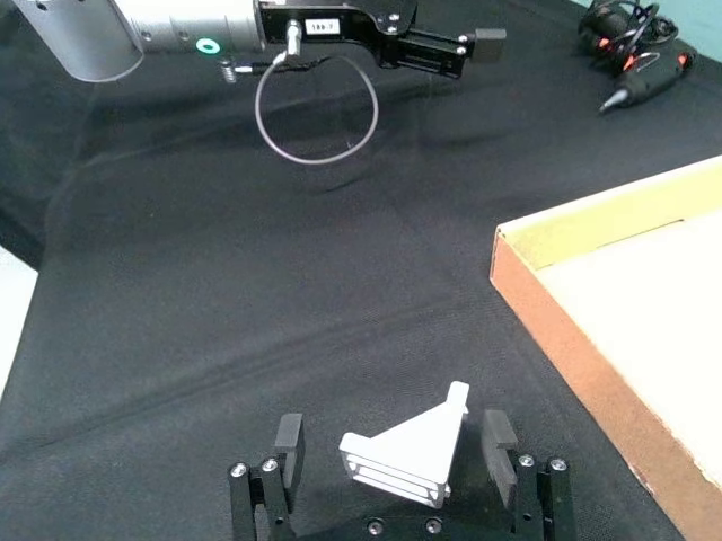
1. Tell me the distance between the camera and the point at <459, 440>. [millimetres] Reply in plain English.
The point at <459, 440> sits 193 mm from the camera.
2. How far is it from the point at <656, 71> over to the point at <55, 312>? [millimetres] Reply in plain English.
The segment joining the point at <656, 71> and the point at <55, 312> has a length of 480 mm.
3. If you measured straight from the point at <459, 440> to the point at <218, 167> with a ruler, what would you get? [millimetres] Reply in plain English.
Straight-line distance, the point at <459, 440> to the point at <218, 167>: 280 mm.
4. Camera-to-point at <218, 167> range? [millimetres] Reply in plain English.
The distance from the camera to the point at <218, 167> is 360 mm.
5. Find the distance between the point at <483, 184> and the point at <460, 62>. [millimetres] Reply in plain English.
The Euclidean distance from the point at <483, 184> to the point at <460, 62> measures 87 mm.
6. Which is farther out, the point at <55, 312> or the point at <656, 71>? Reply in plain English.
Of the point at <55, 312> and the point at <656, 71>, the one farther from the camera is the point at <656, 71>.
